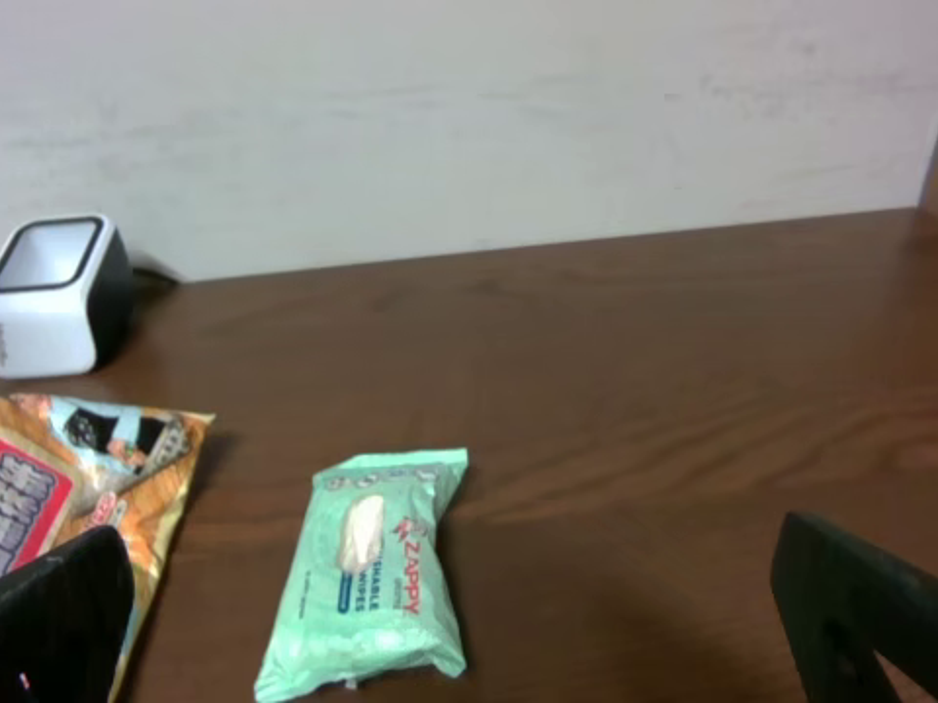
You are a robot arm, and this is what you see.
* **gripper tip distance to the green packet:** 6.5 inches
